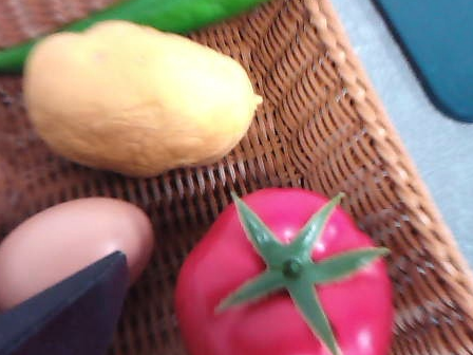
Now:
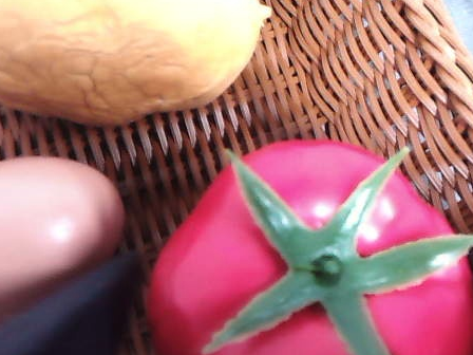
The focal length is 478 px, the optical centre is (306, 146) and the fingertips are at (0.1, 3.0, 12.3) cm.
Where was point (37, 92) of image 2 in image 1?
[101, 153]
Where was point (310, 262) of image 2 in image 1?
[280, 264]
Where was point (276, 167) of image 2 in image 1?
[261, 204]
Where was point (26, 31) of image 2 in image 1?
[103, 114]
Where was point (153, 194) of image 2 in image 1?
[172, 227]
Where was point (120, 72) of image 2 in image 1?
[160, 141]
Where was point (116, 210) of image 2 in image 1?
[150, 236]
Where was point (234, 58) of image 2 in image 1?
[235, 132]
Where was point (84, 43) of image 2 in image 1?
[139, 123]
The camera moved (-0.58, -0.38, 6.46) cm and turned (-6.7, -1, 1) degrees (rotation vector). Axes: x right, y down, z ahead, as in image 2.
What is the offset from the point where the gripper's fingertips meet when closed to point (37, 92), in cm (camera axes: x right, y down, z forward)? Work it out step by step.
Same point in image 1: (101, 153)
Lens distortion: small
Without the rotation = (101, 153) rotated by (6.7, 1, -1) degrees = (110, 101)
Disparity in x = 110 - 37 = 73 px
Pixels from centre = 110 - 306 = -196 px
Depth = (focal length * move right - pixels from centre * move ahead) / disparity = (478 * (-0.58) - (-196) * 6.46) / 73 = (-277.24 - (-1266.16)) / 73 = 988.92 / 73 = 13.5 cm
Right of the camera = (x - centre x) * depth / focal length = (37 - 306) * 13.5 / 478 = -7.6 cm
Down from the camera = (y - centre y) * depth / focal length = (92 - 146) * 13.5 / 478 = -1.5 cm
Offset = (right, down, depth) - fingertips = (-7.6, -1.5, 13.5) - (0.1, 3.0, 12.3) = (-7.7, -4.5, 1.2) cm
Between the fingers? no
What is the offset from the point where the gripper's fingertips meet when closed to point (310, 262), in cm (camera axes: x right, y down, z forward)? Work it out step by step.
Same point in image 1: (280, 264)
Lens distortion: small
Without the rotation = (280, 264) rotated by (6.7, 1, -1) degrees = (290, 206)
Disparity in y = 206 - 262 = -56 px
Pixels from centre = 206 - 146 = 60 px
Depth = (focal length * move down - pixels from centre * move ahead) / disparity = (478 * (-0.38) - 60 * 6.46) / (-56) = (-181.64 - 387.6) / (-56) = -569.24 / (-56) = 10.2 cm
Right of the camera = (x - centre x) * depth / focal length = (310 - 306) * 10.2 / 478 = 0.1 cm
Down from the camera = (y - centre y) * depth / focal length = (262 - 146) * 10.2 / 478 = 2.5 cm
Offset = (right, down, depth) - fingertips = (0.1, 2.5, 10.2) - (0.1, 3.0, 12.3) = (0.0, -0.5, -2.1) cm
Between the fingers? maybe
